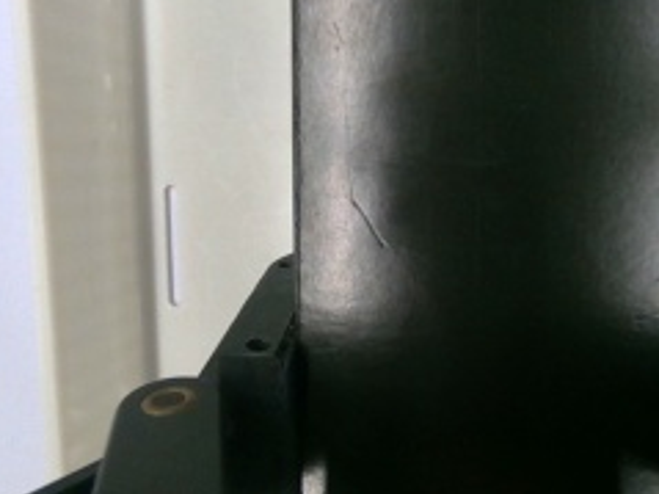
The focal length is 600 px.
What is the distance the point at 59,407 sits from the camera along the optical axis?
15.4 cm

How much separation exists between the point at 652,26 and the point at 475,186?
2.8 centimetres

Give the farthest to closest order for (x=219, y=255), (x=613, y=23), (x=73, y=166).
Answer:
(x=219, y=255)
(x=73, y=166)
(x=613, y=23)

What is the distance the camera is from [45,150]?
0.480 feet

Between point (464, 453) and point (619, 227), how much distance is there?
3.5 cm

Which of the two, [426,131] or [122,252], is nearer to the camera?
[426,131]

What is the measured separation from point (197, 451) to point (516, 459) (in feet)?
0.13

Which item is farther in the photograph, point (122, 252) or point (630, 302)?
point (122, 252)

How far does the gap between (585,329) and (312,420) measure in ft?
0.12

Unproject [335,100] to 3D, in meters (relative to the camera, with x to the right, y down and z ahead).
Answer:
(0.001, -0.018, 0.073)

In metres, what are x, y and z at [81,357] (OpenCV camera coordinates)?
(-0.062, 0.028, 0.161)

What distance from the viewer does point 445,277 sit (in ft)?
0.24

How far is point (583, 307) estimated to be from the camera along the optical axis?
0.07 meters

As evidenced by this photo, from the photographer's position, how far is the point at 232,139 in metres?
0.17

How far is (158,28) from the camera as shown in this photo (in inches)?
6.74

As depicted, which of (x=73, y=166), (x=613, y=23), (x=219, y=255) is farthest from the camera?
(x=219, y=255)

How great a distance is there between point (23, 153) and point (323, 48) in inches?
5.69

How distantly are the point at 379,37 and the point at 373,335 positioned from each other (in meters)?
0.04

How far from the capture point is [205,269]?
179 millimetres

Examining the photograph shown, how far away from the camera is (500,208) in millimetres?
71

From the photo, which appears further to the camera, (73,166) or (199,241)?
(199,241)

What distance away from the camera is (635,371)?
0.234 feet

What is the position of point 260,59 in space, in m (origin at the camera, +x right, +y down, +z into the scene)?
(-0.018, -0.051, 0.166)
